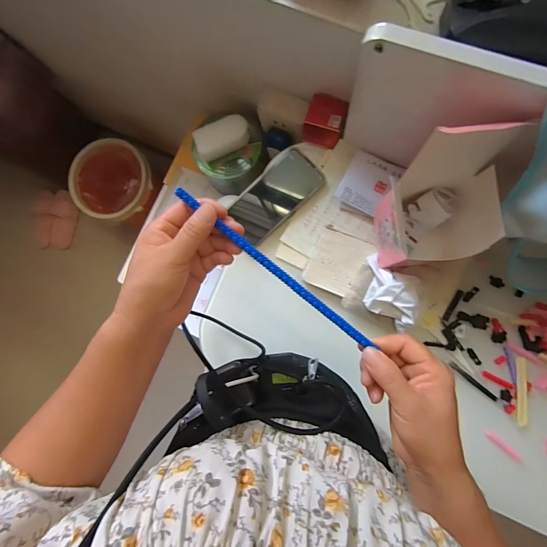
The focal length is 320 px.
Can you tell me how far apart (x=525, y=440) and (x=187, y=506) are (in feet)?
1.565

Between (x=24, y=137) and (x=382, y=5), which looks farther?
(x=24, y=137)

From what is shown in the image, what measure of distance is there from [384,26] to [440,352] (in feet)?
1.308

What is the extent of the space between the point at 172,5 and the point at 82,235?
96.9cm

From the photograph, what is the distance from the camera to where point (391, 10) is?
0.336 metres

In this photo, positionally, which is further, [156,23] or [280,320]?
[156,23]

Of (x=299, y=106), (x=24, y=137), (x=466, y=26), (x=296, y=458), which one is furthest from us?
(x=24, y=137)

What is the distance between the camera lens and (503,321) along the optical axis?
449 millimetres

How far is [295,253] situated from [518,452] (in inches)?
16.12

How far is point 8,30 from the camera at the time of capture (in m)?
0.822

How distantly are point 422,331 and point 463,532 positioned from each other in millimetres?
254

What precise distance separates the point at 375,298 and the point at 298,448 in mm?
213

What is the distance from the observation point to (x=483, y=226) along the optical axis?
0.362 meters

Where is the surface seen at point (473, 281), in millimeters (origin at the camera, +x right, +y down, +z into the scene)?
(287, 11, 455)

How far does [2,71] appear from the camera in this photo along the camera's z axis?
0.804 meters

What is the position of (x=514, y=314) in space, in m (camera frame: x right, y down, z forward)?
(0.339, 0.058, 0.447)

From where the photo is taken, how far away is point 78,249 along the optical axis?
1417 millimetres

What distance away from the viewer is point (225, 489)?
184 millimetres

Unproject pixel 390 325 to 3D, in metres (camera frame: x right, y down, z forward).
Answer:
(0.161, 0.072, 0.439)

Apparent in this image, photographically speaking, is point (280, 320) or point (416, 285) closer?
point (416, 285)

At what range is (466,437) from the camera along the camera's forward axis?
44.5 cm

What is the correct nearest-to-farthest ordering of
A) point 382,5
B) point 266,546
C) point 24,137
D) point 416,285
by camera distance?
point 266,546 < point 382,5 < point 416,285 < point 24,137

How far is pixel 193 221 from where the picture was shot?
0.853 ft
